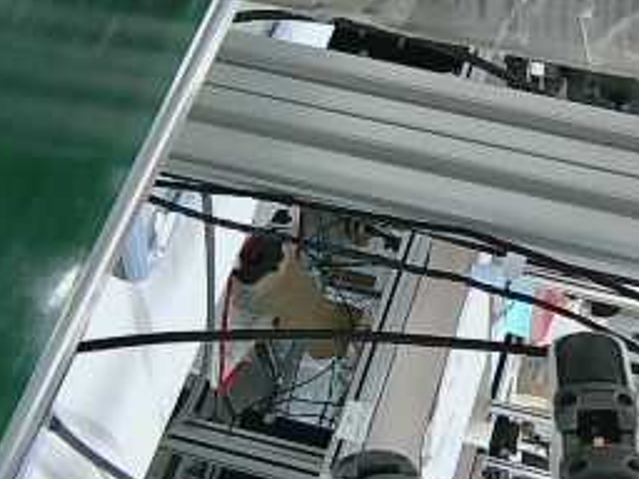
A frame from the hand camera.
[request] Which has the larger distance to the camera, the surface at <63, 138> or the surface at <233, 160>?
[reply] the surface at <233, 160>
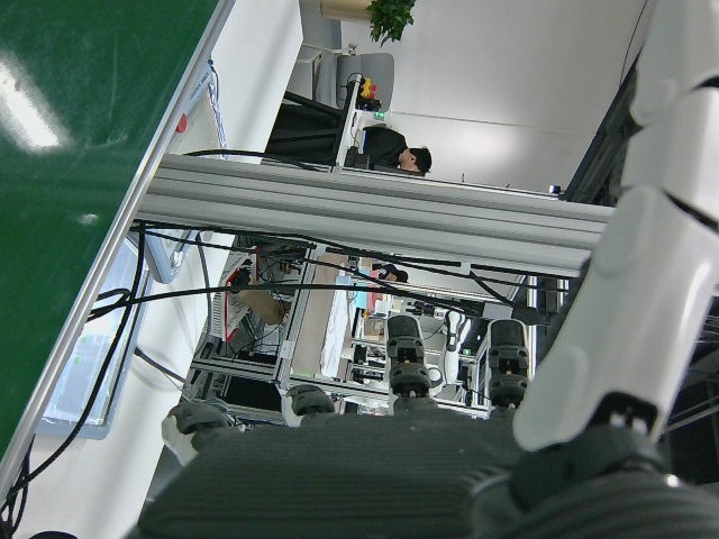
[request] Which has the larger distance to the camera, the surface at <645, 210> or the surface at <39, 182>?
[reply] the surface at <39, 182>
